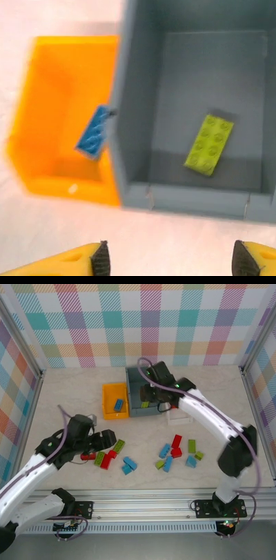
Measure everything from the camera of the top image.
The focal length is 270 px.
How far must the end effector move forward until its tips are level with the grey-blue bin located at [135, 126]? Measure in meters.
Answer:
0.181 meters.
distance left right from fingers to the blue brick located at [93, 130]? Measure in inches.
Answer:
Left 3.5 inches.
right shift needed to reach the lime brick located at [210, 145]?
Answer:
Yes.
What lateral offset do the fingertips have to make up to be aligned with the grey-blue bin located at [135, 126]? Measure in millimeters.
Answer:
Left 33 millimeters.
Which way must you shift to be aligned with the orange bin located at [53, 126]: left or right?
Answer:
Left.
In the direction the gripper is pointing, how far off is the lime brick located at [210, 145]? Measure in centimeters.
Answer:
20.3 centimeters.
